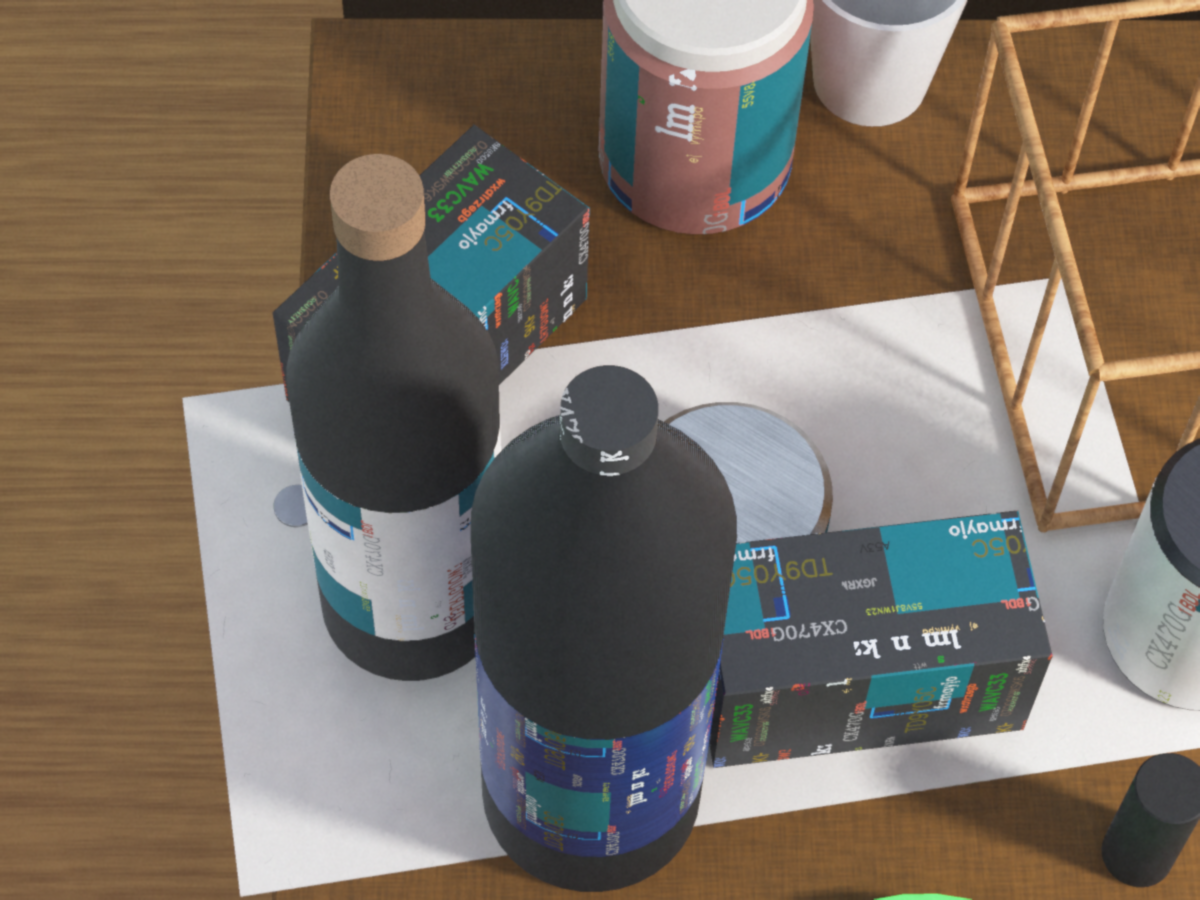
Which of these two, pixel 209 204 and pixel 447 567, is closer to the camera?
pixel 447 567

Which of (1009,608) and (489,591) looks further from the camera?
(1009,608)

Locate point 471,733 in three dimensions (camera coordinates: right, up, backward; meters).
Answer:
(-0.052, -0.115, -1.138)

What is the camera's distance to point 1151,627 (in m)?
1.11

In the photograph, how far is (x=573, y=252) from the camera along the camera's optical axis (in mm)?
1190

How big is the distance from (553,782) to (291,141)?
126.7cm

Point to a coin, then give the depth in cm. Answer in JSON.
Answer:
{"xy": [291, 506], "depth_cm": 118.4}

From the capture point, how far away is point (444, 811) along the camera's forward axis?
1.12 metres

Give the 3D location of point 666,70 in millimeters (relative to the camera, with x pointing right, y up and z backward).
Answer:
(27, 156, -1154)

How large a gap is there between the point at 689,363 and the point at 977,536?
178mm

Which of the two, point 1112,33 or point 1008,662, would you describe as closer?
point 1008,662

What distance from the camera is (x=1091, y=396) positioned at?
108.5cm

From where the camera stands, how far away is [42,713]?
6.465ft

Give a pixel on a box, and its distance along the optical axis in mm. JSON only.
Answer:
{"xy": [878, 639], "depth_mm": 1080}

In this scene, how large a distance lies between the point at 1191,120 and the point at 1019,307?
11.1 cm

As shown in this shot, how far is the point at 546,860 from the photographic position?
3.564ft

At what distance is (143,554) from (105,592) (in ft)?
0.13

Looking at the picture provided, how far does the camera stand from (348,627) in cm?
112.2

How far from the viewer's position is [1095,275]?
125.0 cm
